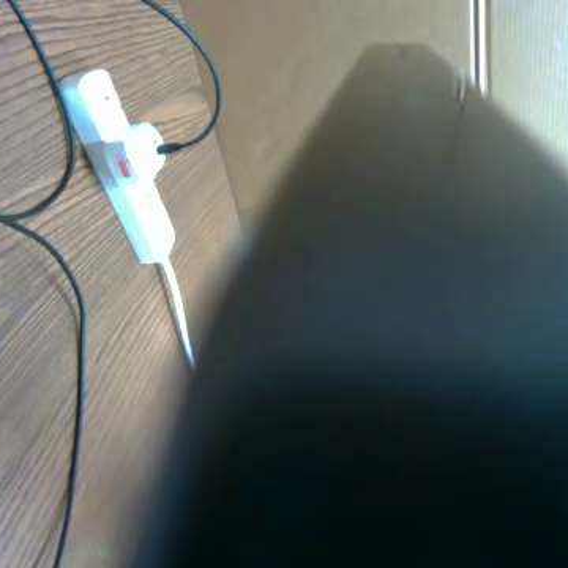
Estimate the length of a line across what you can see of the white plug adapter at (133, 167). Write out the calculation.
Actual size ≈ 20.1 cm
Endpoints: (88, 72), (172, 247)
Size in pixels = √((172 - 88)² + (247 - 72)²) = 194 px
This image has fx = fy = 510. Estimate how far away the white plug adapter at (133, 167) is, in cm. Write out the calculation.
Distance from the camera = focal length × actual size / size in pixels = 510 × 20.1 / 194 = 52.8 cm
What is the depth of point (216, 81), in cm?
72.5
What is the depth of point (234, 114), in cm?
83.6
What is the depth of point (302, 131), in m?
0.845
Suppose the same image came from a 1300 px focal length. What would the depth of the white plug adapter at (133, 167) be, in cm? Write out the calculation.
Distance from the camera = focal length × actual size / size in pixels = 1300 × 20.1 / 194 = 134.7 cm
